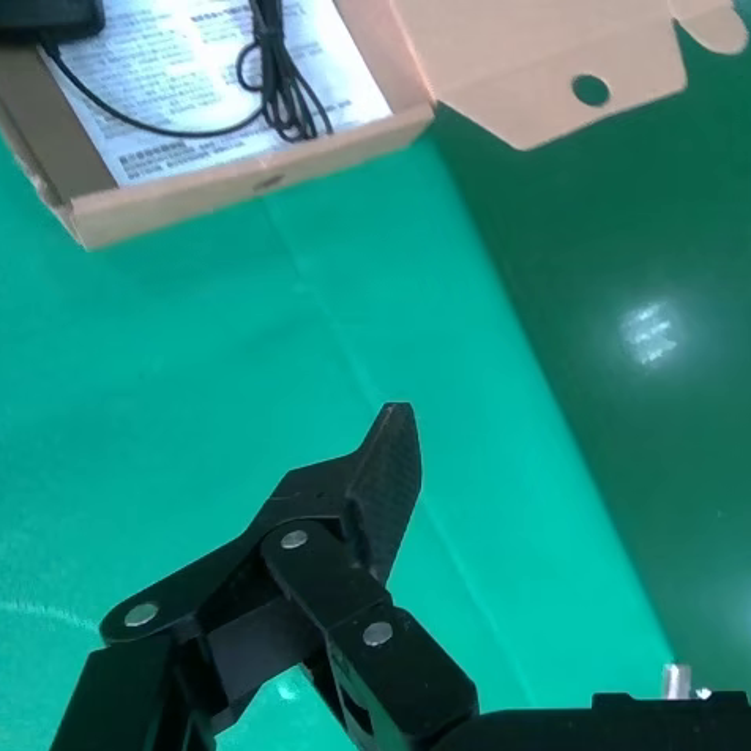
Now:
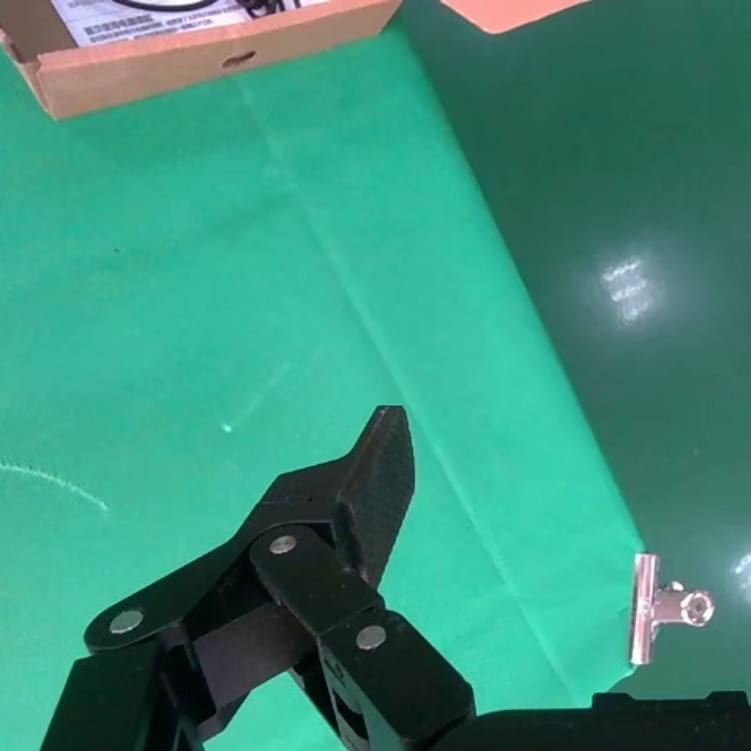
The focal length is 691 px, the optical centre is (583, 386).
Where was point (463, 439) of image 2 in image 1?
[486, 553]
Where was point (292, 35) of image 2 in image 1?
[322, 159]
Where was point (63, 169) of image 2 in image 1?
[92, 298]
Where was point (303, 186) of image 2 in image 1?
[329, 303]
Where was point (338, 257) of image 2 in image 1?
[362, 373]
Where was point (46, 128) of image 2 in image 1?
[77, 259]
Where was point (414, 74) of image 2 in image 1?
[441, 185]
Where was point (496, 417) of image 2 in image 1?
[520, 528]
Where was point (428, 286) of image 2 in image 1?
[452, 397]
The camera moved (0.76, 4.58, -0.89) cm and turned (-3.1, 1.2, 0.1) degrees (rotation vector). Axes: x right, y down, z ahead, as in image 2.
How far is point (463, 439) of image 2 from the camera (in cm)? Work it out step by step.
Match in image 1: (486, 553)
Lens distortion: small
With the camera's turn undone = (486, 553) rotated by (3.1, -1.2, -0.1) degrees = (473, 515)
Disparity in y = 515 − 439 = 76 px
Pixels from centre = 515 − 386 = 129 px
Depth = (focal length × move down − pixels from centre × move ahead) / disparity = (691 × 4.58 − 129 × (-0.89)) / 76 = (3164.78 − (-114.81)) / 76 = 3279.59 / 76 = 43.2 cm
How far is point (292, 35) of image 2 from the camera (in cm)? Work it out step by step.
Match in image 1: (322, 159)
Lens distortion: small
With the camera's turn undone = (322, 159) rotated by (3.1, -1.2, -0.1) degrees = (300, 115)
Disparity in y = 115 − 35 = 80 px
Pixels from centre = 115 − 386 = -271 px
Depth = (focal length × move down − pixels from centre × move ahead) / disparity = (691 × 4.58 − (-271) × (-0.89)) / 80 = (3164.78 − 241.19) / 80 = 2923.59 / 80 = 36.5 cm
